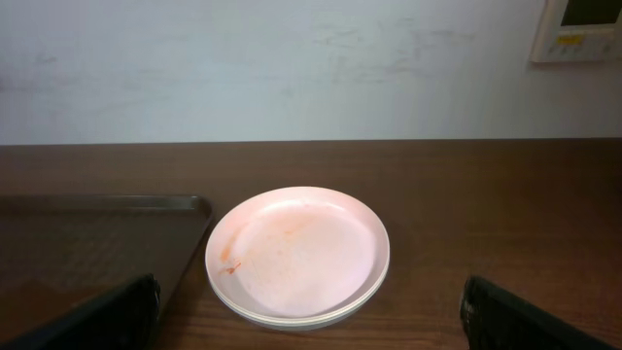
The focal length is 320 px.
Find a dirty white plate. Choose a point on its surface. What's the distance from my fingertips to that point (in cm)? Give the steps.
Where the fingertips would meet: at (307, 289), depth ≈ 9.5 cm
Dirty white plate: at (296, 252), depth ≈ 34.0 cm
Forward = object depth − fingertip depth = 34.0 − 9.5 = 24.5 cm
Right of the fingertips ≈ -1.2 cm
Down from the fingertips ≈ 5.0 cm
Total distance = √(forward² + right² + down²) = √(24.5² + (-1.2)² + 5.0²) = 25.0 cm
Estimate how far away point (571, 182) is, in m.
0.45
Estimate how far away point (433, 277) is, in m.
0.31
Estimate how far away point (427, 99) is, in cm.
57.2
